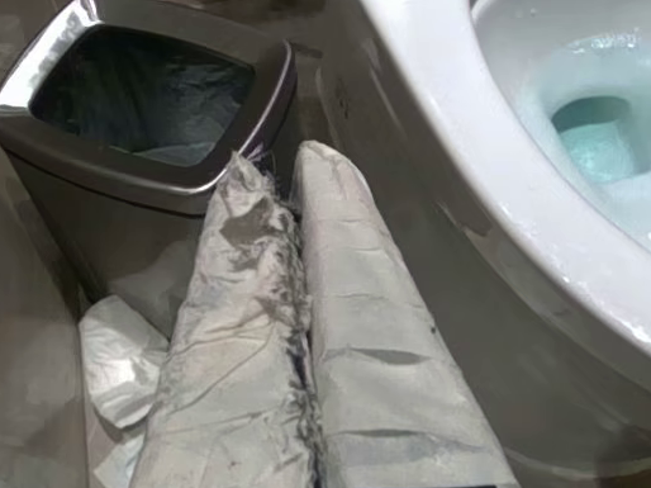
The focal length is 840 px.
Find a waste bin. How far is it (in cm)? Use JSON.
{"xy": [147, 91], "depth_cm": 77.7}
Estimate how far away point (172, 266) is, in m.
0.717
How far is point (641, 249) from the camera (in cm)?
40.0
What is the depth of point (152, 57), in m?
0.742
